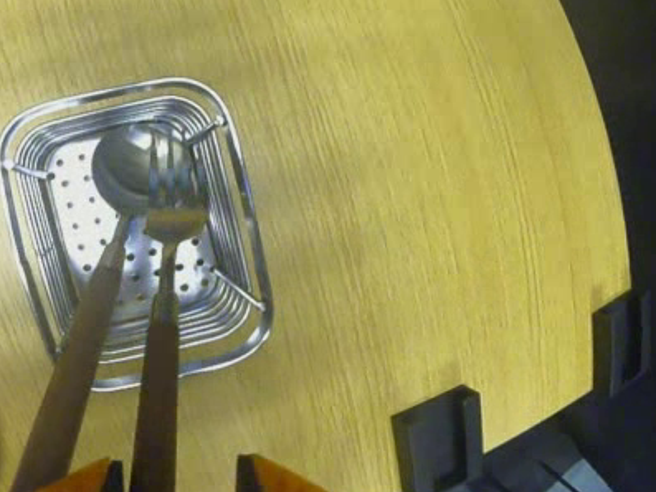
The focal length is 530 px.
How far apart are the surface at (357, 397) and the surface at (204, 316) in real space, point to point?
Approx. 10.9cm
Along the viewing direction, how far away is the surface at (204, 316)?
Approx. 26.2cm
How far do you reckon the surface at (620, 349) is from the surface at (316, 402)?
Approx. 24.4cm
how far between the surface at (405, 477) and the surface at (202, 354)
Approx. 16.5cm
